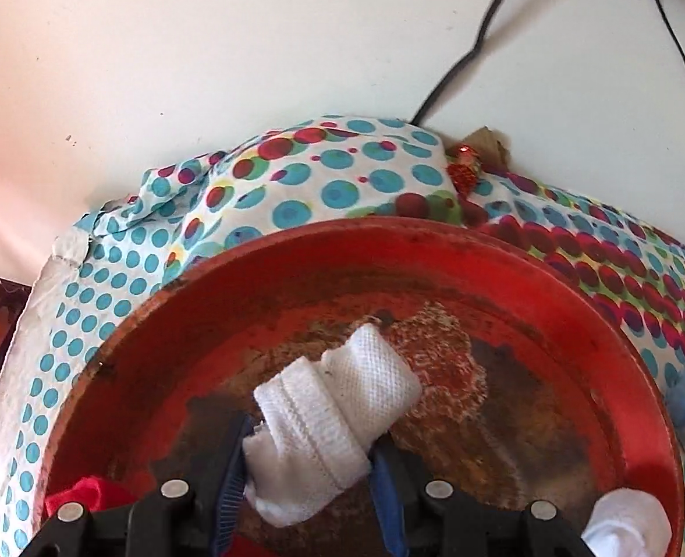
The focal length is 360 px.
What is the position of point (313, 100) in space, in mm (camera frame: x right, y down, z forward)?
(-23, -167, 305)

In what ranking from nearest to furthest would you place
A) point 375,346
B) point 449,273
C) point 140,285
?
point 375,346 → point 449,273 → point 140,285

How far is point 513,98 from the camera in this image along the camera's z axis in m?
0.260

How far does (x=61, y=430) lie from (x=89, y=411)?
0.054 feet

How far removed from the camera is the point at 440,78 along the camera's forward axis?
10.43 inches

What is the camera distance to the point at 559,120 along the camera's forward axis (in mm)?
260

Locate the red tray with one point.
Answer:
(428, 249)

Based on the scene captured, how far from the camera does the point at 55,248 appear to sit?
1.308ft

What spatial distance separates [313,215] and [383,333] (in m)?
0.086

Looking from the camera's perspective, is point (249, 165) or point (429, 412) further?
point (249, 165)

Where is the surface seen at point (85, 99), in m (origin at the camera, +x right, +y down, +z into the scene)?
(-0.299, -0.234, 0.311)

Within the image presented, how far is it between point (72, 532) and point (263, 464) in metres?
0.058

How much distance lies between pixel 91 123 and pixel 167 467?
427 mm

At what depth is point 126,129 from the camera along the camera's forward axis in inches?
13.72

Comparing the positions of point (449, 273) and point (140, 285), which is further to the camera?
point (140, 285)

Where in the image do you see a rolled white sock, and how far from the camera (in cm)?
[334,418], 9.6 cm

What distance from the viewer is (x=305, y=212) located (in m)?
0.222

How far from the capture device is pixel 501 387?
17.5cm

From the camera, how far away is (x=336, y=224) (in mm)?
186
